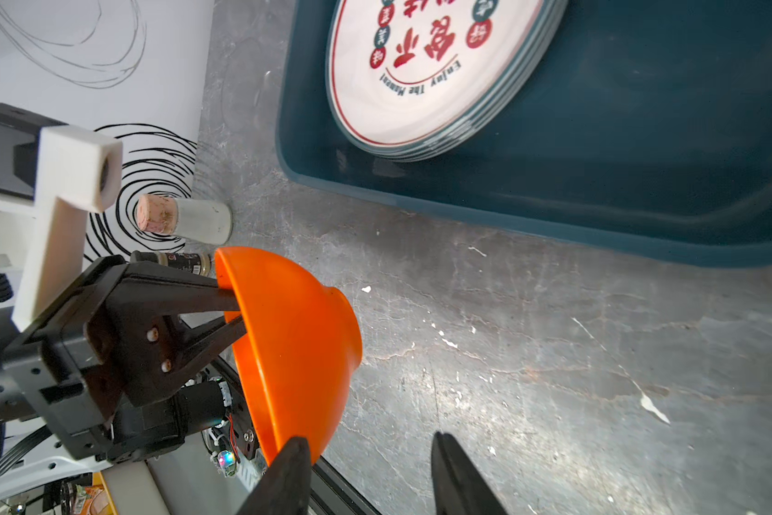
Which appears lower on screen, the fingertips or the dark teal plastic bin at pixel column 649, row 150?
the fingertips
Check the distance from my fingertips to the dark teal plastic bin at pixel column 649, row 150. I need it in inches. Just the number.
8.5
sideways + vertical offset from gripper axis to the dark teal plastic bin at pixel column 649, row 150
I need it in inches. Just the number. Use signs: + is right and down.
6.5, -2.6
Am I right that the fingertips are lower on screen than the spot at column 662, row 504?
no
